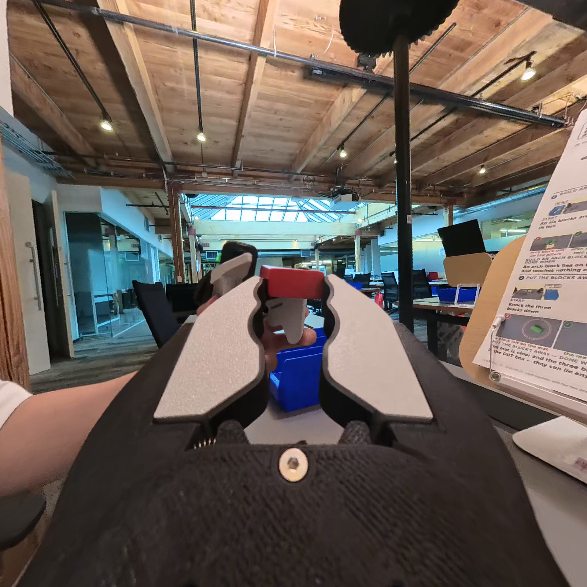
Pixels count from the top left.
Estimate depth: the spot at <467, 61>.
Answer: about 2.93 m
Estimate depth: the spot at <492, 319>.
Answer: about 0.37 m
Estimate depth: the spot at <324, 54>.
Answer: about 2.74 m
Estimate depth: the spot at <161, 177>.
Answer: about 4.73 m
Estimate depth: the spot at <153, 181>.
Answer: about 4.72 m
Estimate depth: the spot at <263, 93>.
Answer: about 3.24 m
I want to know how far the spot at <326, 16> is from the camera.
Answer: about 2.36 m
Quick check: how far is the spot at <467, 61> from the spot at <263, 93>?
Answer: about 2.49 m
